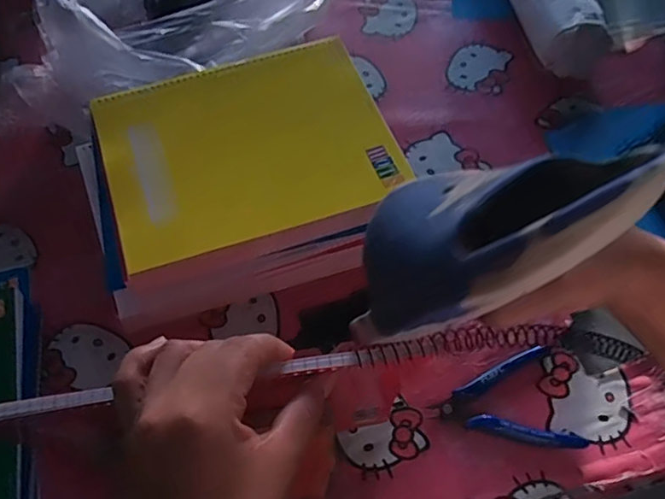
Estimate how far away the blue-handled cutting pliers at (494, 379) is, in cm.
44.3
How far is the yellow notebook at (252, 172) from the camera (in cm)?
48.0
